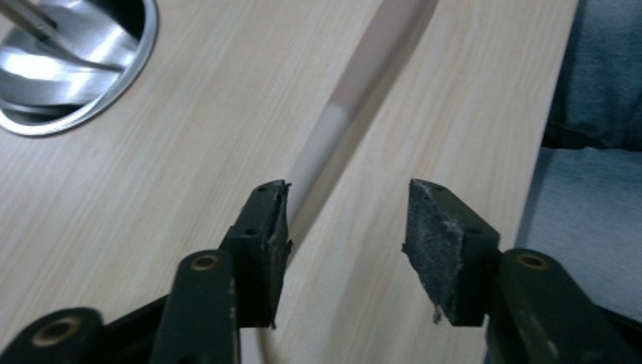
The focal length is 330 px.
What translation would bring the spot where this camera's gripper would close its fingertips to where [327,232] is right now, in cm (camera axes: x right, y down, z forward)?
(-0.6, 1.8, 5.3)

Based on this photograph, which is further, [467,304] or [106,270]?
[106,270]

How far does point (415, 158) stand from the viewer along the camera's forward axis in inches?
6.74

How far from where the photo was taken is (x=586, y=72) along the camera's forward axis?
245 mm

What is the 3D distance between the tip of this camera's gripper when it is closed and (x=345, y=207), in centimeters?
5.6

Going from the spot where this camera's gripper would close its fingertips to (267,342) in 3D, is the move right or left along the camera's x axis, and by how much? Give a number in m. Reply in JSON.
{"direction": "left", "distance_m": 0.035}

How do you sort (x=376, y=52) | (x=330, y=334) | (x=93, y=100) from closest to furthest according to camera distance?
1. (x=330, y=334)
2. (x=376, y=52)
3. (x=93, y=100)

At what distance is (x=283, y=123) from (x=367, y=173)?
5.9cm

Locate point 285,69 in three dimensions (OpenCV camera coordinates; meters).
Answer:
(-0.023, -0.072, 0.208)

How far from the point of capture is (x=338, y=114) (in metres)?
0.189

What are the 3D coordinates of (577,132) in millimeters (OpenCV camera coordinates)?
(201, -39, 255)

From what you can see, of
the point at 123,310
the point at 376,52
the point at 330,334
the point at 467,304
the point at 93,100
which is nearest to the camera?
the point at 467,304

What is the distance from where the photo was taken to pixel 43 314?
0.590 ft

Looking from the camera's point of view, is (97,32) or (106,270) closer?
(106,270)

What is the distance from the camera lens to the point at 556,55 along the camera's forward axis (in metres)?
0.176

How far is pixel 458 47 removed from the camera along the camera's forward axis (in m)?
0.190

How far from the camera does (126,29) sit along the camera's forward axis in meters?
0.241

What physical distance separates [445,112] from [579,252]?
10.1 centimetres

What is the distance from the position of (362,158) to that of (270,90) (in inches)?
2.94

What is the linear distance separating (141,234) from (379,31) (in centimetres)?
18.6

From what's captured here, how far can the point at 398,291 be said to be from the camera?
0.150m

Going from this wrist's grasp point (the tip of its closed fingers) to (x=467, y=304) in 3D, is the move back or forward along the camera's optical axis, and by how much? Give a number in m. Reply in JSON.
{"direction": "back", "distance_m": 0.041}

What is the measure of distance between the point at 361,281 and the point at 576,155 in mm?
165

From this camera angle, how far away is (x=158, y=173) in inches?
7.79

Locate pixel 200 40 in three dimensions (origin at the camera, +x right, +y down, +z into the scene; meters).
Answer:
(-0.085, -0.100, 0.230)

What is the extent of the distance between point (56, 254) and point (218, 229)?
0.102 meters
